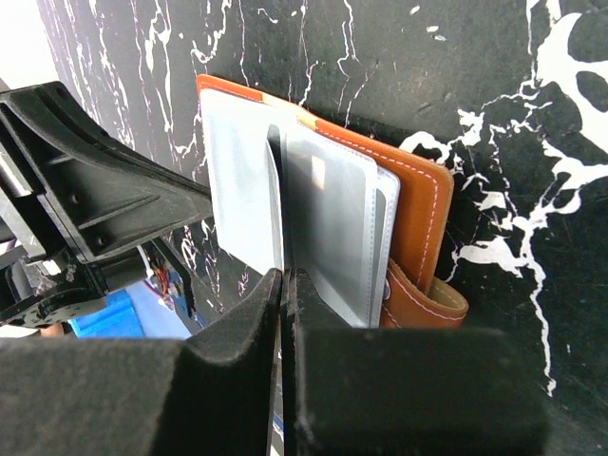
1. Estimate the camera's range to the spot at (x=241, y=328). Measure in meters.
~0.09 meters
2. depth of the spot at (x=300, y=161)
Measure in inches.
~6 inches
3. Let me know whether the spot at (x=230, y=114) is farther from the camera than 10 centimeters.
yes
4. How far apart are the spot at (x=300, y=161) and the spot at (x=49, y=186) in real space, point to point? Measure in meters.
~0.15 meters
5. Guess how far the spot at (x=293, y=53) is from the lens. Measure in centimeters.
~15 centimeters
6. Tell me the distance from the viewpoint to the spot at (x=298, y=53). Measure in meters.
~0.14 meters
